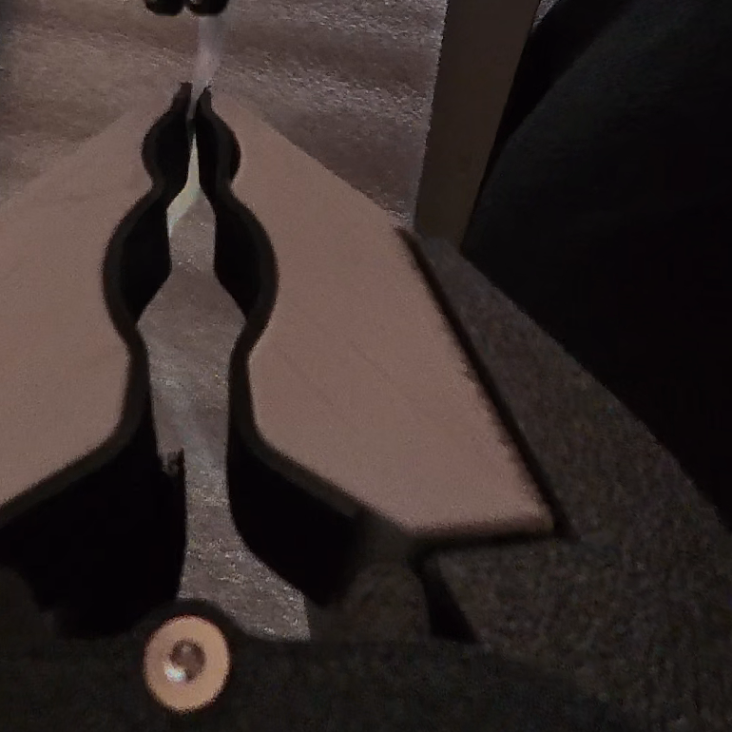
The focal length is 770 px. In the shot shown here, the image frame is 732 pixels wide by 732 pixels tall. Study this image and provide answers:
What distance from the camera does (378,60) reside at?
207 mm

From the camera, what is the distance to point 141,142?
10.6 centimetres

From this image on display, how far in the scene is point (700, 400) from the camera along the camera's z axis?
6.38 inches

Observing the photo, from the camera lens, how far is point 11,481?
0.07m

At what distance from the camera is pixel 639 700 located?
0.218 feet
